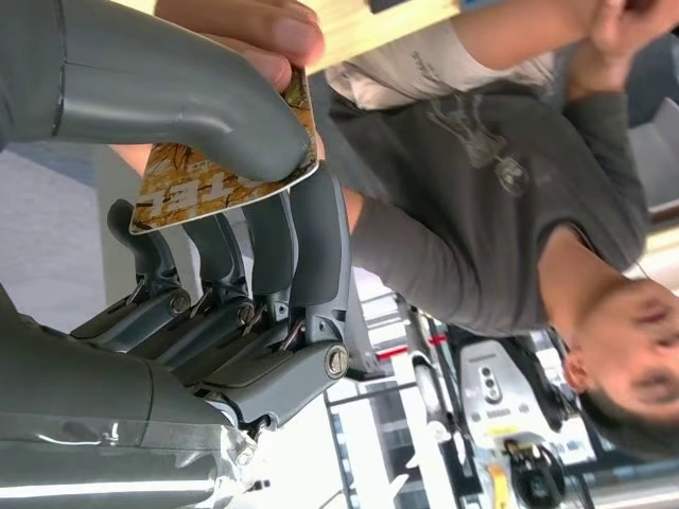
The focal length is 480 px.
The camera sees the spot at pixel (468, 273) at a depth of 71.6 cm.
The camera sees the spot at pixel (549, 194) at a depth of 72.2 cm.
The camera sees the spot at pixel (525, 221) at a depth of 71.8 cm.
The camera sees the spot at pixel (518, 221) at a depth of 72.2 cm.
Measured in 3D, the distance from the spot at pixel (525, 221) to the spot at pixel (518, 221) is 1.0 cm.
